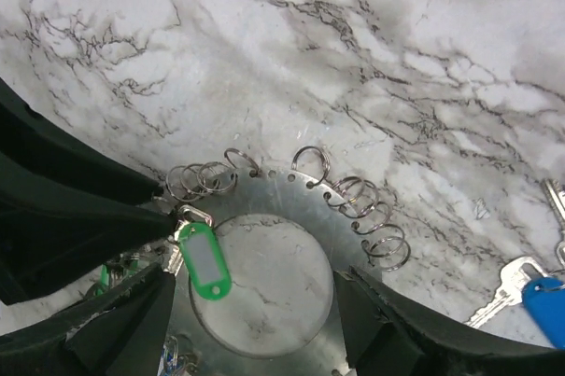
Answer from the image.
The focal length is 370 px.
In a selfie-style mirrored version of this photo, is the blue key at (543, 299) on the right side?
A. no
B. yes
A
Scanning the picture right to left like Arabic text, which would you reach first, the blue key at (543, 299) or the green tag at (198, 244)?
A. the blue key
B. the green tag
A
